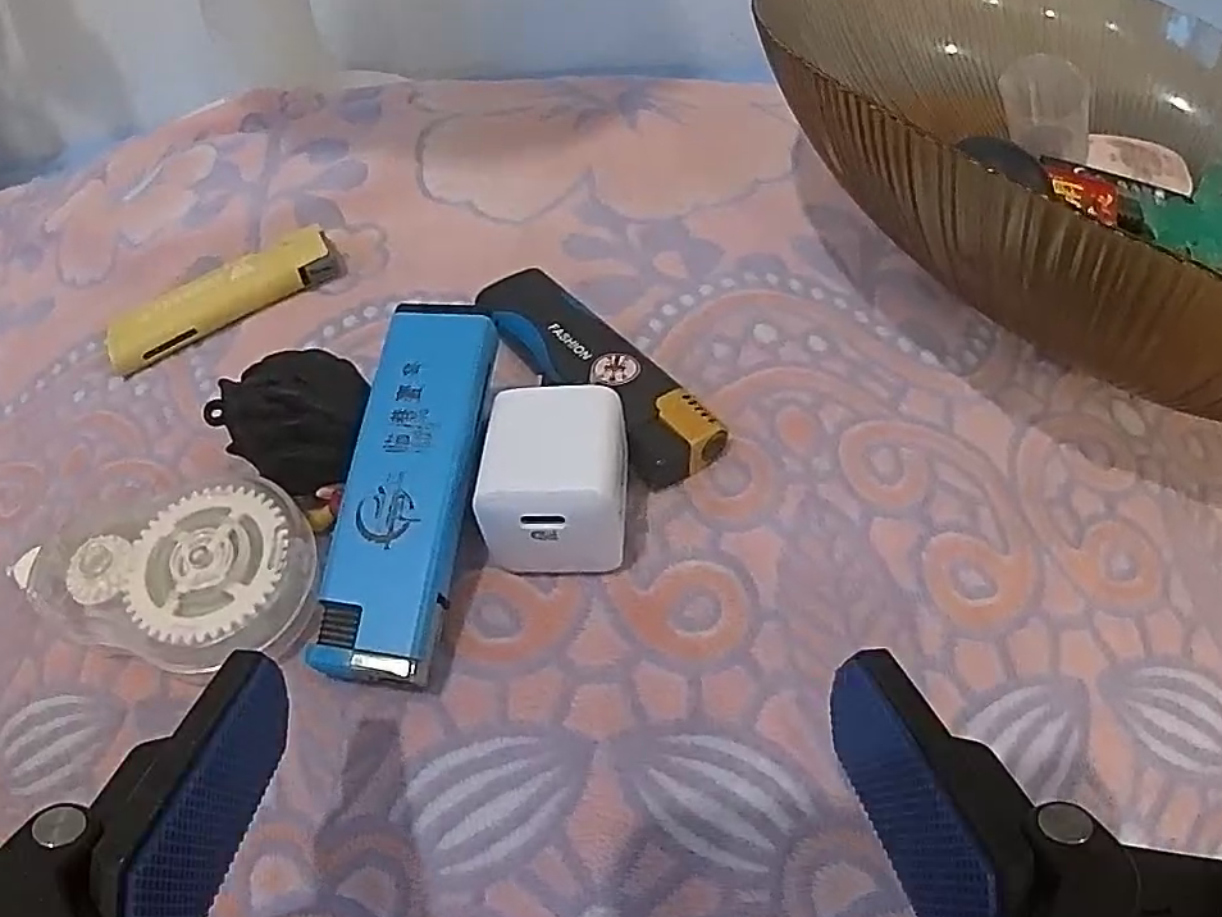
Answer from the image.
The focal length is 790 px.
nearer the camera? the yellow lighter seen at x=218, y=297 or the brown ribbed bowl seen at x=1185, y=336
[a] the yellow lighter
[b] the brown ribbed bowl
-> b
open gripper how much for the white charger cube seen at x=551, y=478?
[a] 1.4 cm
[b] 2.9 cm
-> b
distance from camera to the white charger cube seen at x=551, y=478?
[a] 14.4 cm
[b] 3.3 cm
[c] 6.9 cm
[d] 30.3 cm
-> a
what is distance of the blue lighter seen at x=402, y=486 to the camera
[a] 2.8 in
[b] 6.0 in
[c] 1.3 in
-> b
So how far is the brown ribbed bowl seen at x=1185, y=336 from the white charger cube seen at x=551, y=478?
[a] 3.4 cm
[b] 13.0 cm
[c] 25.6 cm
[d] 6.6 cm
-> b
